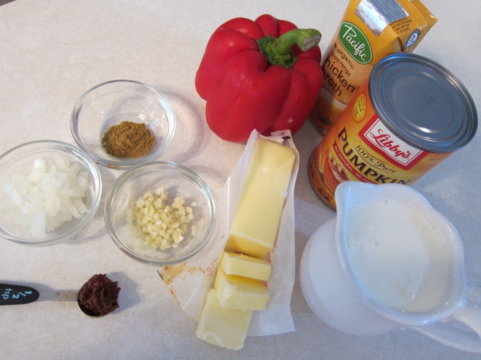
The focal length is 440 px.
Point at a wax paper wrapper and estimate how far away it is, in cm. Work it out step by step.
Location: (208, 258)
Opposite edges: (247, 334), (277, 131)
Size in pixels = sqrt((277 - 247)^2 + (334 - 131)^2) = 205 px
Physical size ≈ 14.7 cm
Depth = focal length * physical size / size in pixels = 440 * 14.7 / 205 = 31.6 cm
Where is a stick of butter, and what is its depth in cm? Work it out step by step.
Location: (262, 199)
Opposite edges: (246, 253), (276, 143)
Size in pixels = sqrt((276 - 246)^2 + (253 - 143)^2) = 114 px
Physical size ≈ 8.3 cm
Depth = focal length * physical size / size in pixels = 440 * 8.3 / 114 = 32.0 cm
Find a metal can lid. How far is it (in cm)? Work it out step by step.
Location: (422, 102)
Opposite edges: (375, 66), (470, 139)
Size in pixels = sqrt((470 - 375)^2 + (139 - 66)^2) = 120 px
Physical size ≈ 7.7 cm
Depth = focal length * physical size / size in pixels = 440 * 7.7 / 120 = 28.2 cm
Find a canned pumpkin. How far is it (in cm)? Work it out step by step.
Location: (395, 126)
Opposite edges: (311, 183), (461, 83)
Size in pixels = sqrt((461 - 311)^2 + (183 - 83)^2) = 180 px
Physical size ≈ 11.6 cm
Depth = focal length * physical size / size in pixels = 440 * 11.6 / 180 = 28.4 cm
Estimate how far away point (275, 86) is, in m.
0.31
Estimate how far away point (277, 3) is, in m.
0.45
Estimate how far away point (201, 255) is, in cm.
31.9
